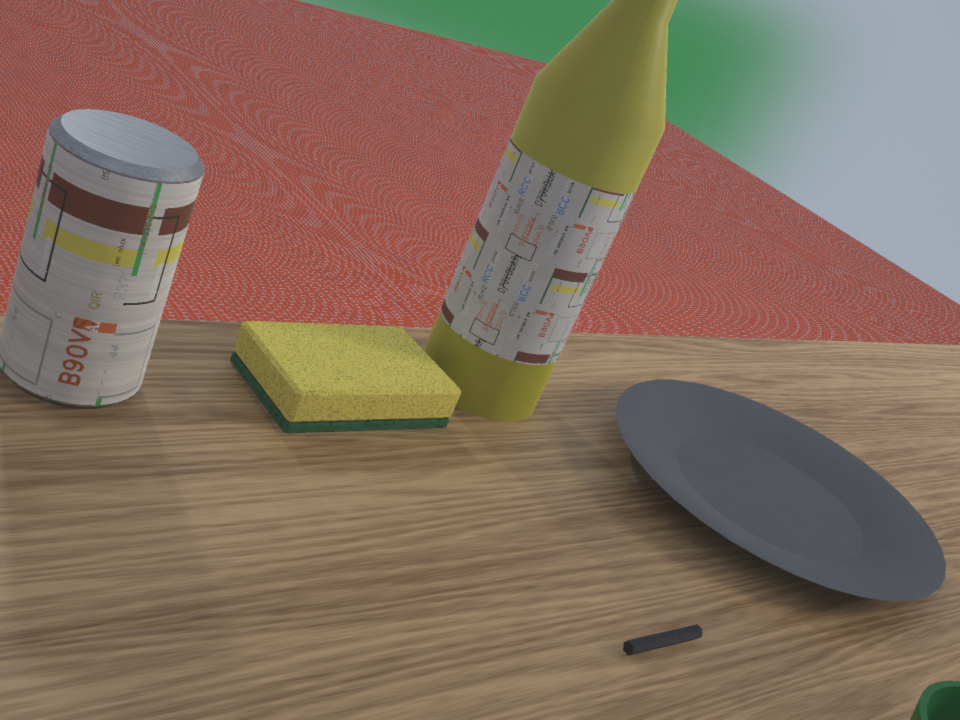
Query: What depth does the camera see the point at (675, 133) at? Use a full sentence.
Result: From the viewpoint of this photo, the point at (675, 133) is 6.105 meters away.
Query: Answer this for the image: the sponge at (342, 377) closer to the camera than the plate at (781, 490)?
Result: yep
Query: Range to the can at (97, 257)? Use a full sentence.
Result: The z-distance from the camera to the can at (97, 257) is 0.481 meters.
Query: I'd like to know which is nearer the camera: the point at (159, 269) or the point at (608, 150). Use a full sentence.
Result: Between the point at (159, 269) and the point at (608, 150), the one closer to the camera is the point at (159, 269).
Query: At what distance from the camera does the point at (154, 136) appear? Use a full sentence.
Result: The range from the camera to the point at (154, 136) is 0.505 meters.
Query: which is nearer, the point at (277, 345) or the point at (627, 277)
Use a full sentence.
Result: Checking the point at (277, 345) against the point at (627, 277), the one with less depth is the point at (277, 345).
